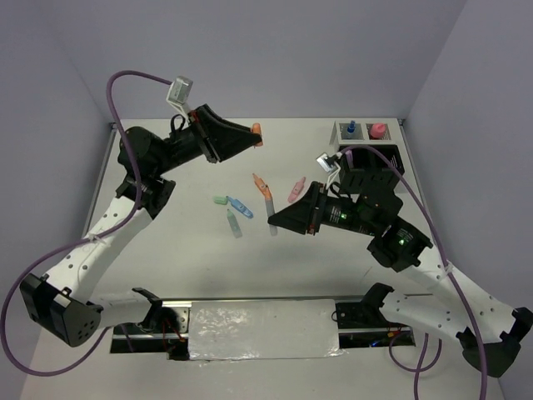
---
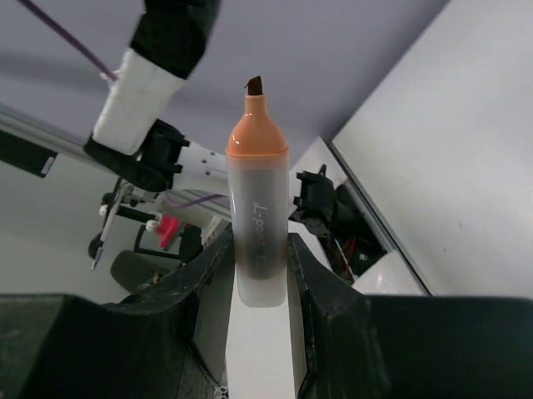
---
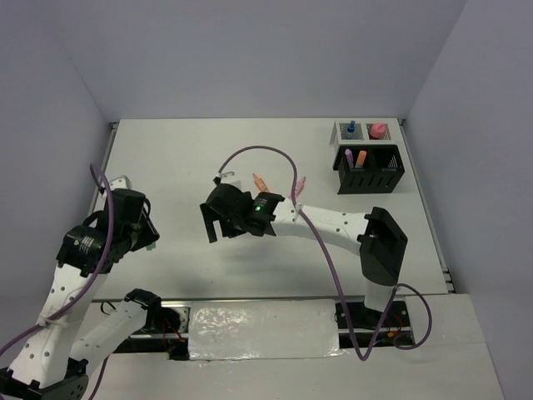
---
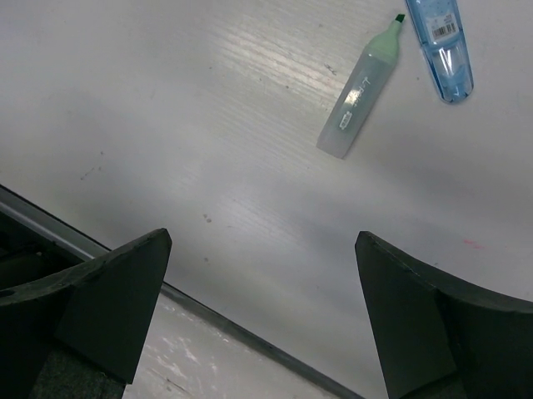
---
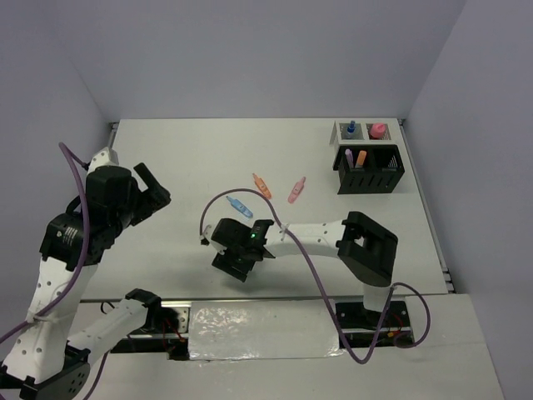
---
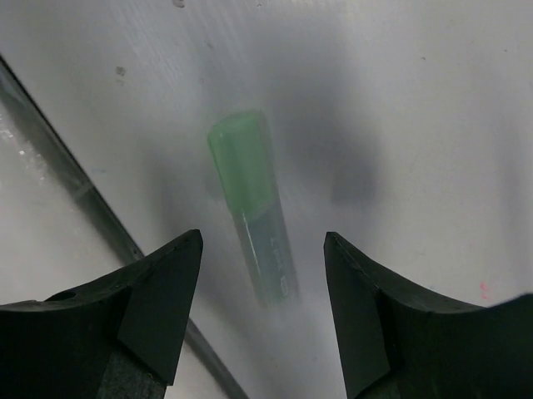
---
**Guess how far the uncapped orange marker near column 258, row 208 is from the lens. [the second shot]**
5.1 inches.

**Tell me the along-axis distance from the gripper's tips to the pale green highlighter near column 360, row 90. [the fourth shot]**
4.8 inches.

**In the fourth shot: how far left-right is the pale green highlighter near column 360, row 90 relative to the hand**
Right by 2.6 inches.

